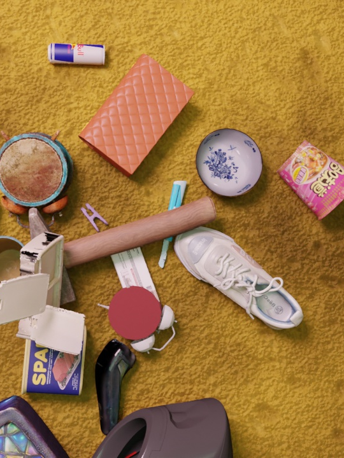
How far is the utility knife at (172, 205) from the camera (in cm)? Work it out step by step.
Edge pixels: (181, 180), (161, 268)
Physical size across the line of sight ≈ 15.1 cm
Apparent size = √((181 - 161)² + (268 - 180)²) = 90 px
Focal length ≈ 580 px
Depth = focal length · physical size / apparent size = 580 · 15.1 / 90 = 97.3 cm
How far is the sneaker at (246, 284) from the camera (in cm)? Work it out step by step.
Edge pixels: (181, 233), (301, 321)
Physical size across the line of sight ≈ 24.1 cm
Apparent size = √((301 - 181)² + (321 - 233)²) = 149 px
Depth = focal length · physical size / apparent size = 580 · 24.1 / 149 = 93.8 cm
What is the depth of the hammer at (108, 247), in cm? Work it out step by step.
Edge pixels: (29, 230), (215, 217)
Physical size across the line of sight ≈ 29.6 cm
Apparent size = √((215 - 29)² + (230 - 217)²) = 186 px
Depth = focal length · physical size / apparent size = 580 · 29.6 / 186 = 92.3 cm
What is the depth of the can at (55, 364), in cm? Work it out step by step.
Edge pixels: (85, 327), (22, 392)
Physical size across the line of sight ≈ 14.4 cm
Apparent size = √((85 - 22)² + (392 - 327)²) = 91 px
Depth = focal length · physical size / apparent size = 580 · 14.4 / 91 = 91.8 cm
